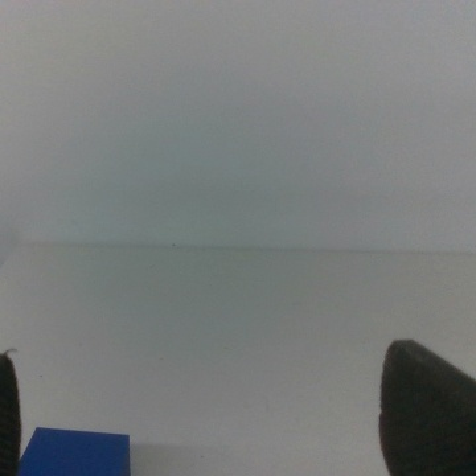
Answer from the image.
What left/right and up/down correction puts the blue cube seen at (x=74, y=448) dead ahead of the jaws?
a. right 6 cm, up 14 cm b. left 6 cm, up 14 cm c. left 6 cm, down 14 cm d. right 6 cm, down 14 cm
=> c
Along the line the hand is pointing, how far ahead of the fingertips does the blue cube seen at (x=74, y=448) lie?
a. 23 cm b. 14 cm c. 36 cm
=> b
